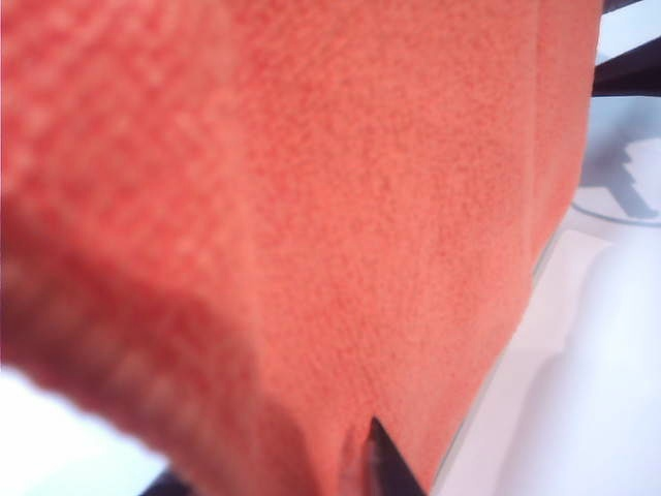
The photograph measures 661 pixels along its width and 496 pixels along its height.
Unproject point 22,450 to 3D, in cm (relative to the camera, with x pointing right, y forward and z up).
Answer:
(-13.2, 19.4, -8.3)

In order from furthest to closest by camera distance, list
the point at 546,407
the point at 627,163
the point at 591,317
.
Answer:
the point at 627,163 > the point at 591,317 > the point at 546,407

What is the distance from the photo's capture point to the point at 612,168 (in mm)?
326

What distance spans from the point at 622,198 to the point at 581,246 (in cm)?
5.7

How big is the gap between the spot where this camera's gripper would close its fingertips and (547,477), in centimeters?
16.1

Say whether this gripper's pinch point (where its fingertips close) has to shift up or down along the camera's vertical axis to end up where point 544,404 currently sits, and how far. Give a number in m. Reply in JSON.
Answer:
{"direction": "down", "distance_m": 0.036}

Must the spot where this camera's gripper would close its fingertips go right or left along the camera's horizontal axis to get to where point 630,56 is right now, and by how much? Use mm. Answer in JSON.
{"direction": "right", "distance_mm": 158}

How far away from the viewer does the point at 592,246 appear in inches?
11.18

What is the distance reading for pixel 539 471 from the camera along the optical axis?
20.7 centimetres

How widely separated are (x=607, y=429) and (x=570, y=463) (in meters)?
0.027

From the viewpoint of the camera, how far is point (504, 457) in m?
0.209

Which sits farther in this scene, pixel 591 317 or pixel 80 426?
pixel 591 317

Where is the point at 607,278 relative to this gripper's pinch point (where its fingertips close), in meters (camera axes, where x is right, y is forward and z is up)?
(0.163, 0.176, 0.021)

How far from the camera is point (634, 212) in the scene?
0.994ft

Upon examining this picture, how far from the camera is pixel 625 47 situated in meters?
0.421

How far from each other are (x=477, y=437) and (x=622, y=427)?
0.071 metres

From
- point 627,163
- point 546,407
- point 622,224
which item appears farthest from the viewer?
point 627,163

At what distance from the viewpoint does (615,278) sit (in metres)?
0.271

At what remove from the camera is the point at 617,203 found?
30.6cm

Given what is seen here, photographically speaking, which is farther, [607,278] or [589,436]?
[607,278]

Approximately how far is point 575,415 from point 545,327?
0.046 meters

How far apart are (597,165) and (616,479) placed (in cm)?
20.7

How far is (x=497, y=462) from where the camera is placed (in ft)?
0.681

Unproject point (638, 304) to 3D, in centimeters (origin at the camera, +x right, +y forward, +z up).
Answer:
(16.7, 26.2, -3.1)

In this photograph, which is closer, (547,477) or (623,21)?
(547,477)

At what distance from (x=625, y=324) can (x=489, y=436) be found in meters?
0.105

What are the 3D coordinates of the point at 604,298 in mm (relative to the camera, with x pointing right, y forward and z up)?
(148, 263, -27)
